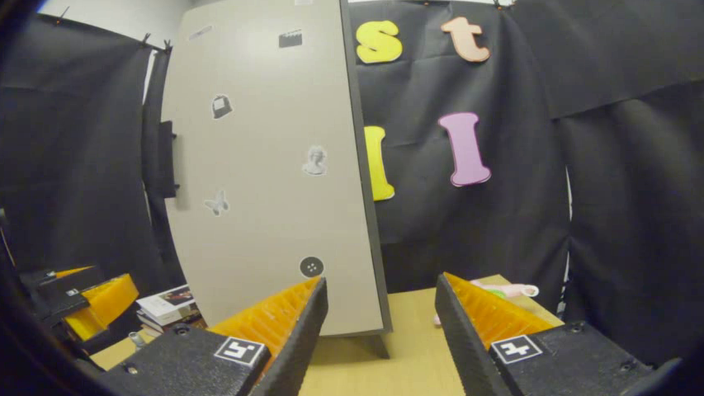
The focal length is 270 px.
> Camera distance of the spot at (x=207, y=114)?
Depth: 0.373 m.
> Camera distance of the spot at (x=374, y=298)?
Depth: 0.393 m.
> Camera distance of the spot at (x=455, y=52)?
Depth: 0.844 m.
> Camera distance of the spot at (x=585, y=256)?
Depth: 0.691 m.
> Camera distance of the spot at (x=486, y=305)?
Depth: 0.104 m.
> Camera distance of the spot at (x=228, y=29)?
Depth: 0.362 m.
